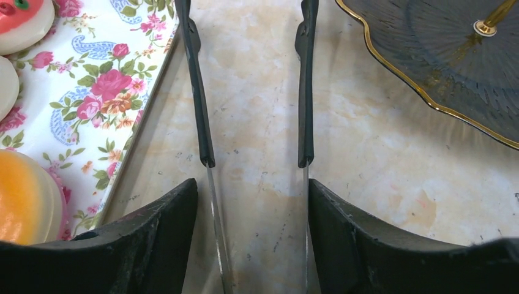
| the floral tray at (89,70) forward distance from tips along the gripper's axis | 82 mm |
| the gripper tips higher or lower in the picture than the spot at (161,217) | higher |
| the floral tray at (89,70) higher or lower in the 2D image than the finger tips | higher |
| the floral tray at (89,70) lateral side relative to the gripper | left |
